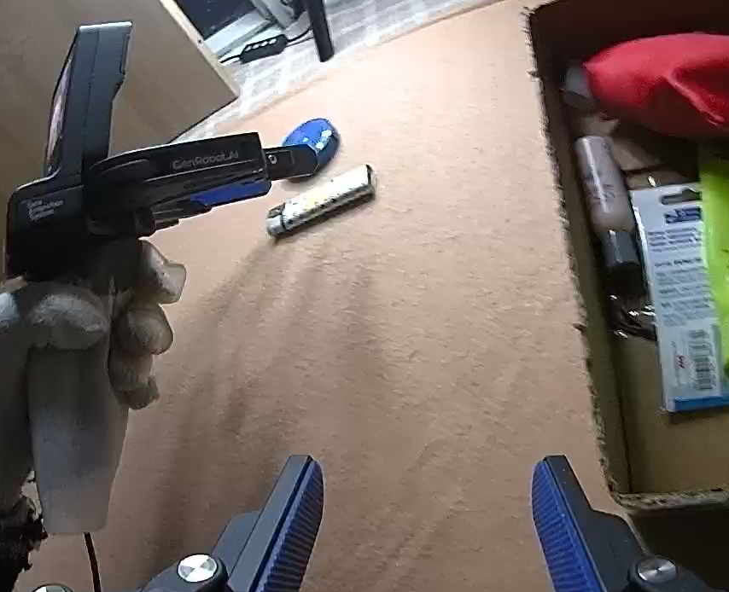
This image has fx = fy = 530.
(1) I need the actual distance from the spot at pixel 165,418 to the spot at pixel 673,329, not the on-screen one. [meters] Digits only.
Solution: 0.325
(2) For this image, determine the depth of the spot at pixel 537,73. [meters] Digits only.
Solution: 0.225
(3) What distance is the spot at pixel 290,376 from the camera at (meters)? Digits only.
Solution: 0.307
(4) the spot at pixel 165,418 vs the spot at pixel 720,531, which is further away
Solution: spot at pixel 165,418
